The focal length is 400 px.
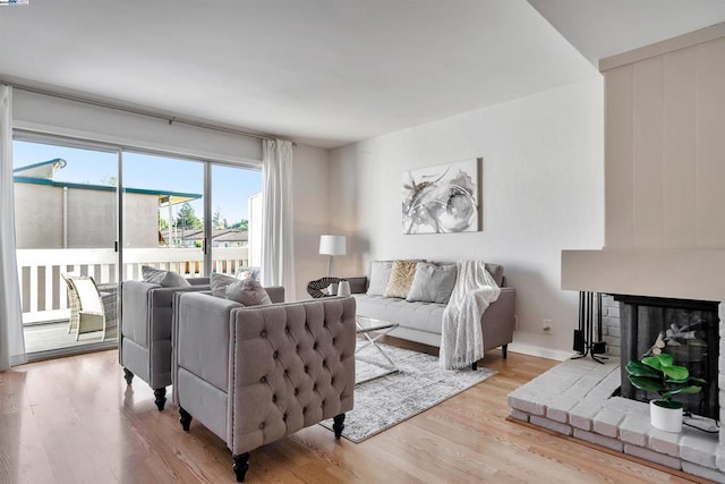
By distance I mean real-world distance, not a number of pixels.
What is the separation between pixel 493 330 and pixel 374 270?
1.79 m

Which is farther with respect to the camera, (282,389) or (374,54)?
(374,54)

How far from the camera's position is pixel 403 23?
103 inches

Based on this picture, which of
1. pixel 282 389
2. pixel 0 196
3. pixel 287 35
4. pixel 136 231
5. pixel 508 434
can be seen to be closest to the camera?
pixel 282 389

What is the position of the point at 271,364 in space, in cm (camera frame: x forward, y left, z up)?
(188, 42, -57)

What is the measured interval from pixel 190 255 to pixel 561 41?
4.31 m

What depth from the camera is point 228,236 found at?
5199 mm

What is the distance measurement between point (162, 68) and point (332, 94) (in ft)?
4.80

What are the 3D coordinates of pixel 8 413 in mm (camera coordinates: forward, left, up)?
(2559, 2247, -1086)

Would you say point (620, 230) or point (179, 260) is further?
point (179, 260)

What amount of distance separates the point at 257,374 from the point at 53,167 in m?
3.59

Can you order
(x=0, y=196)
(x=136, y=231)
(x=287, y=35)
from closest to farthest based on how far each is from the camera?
(x=287, y=35)
(x=0, y=196)
(x=136, y=231)

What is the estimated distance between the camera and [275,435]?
1.92 m

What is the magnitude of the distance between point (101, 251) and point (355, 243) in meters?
3.05

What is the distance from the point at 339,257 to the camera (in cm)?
598

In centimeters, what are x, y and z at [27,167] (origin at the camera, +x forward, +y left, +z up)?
(382, 317, 71)

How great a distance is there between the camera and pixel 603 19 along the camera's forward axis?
206 centimetres

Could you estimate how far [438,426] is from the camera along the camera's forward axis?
7.82 feet

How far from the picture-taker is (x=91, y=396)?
2854mm

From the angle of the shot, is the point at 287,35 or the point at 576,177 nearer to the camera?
the point at 287,35

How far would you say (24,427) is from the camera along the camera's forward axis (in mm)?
2355

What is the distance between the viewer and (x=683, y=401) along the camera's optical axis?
2.30 metres

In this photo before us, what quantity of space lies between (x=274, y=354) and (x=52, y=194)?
11.4ft
